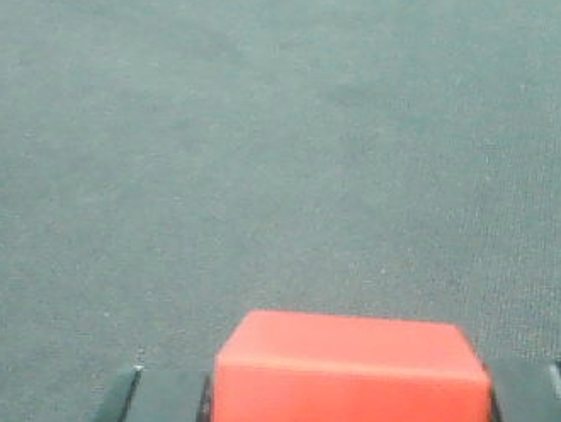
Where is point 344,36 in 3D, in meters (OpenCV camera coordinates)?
(0.055, -0.151, 0.719)

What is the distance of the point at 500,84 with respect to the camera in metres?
0.64

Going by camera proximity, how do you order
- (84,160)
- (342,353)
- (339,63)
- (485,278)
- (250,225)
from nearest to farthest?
(342,353)
(485,278)
(250,225)
(84,160)
(339,63)

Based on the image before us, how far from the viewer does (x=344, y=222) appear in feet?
1.70

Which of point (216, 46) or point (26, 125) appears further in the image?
point (216, 46)

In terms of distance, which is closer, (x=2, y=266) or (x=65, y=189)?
(x=2, y=266)

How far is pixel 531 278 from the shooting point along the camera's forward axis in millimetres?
466

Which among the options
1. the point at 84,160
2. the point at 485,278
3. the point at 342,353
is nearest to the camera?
the point at 342,353

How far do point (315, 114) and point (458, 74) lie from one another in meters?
0.13

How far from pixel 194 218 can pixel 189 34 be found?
263 millimetres

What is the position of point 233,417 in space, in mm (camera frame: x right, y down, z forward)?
(-5, 25, 101)

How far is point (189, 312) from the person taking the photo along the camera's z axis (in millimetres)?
465

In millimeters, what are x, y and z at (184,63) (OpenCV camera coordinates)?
(-79, -122, 697)

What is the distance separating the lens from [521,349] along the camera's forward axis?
425mm

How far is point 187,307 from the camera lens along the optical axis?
0.47 metres

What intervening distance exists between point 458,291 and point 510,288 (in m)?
0.03

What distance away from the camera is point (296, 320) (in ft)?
0.39

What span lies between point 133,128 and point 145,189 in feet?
0.26

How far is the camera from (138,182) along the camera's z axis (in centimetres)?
56.6

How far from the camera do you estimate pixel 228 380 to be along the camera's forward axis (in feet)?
0.33

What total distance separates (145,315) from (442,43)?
1.216 ft

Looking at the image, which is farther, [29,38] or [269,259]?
[29,38]

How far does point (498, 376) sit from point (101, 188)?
483mm
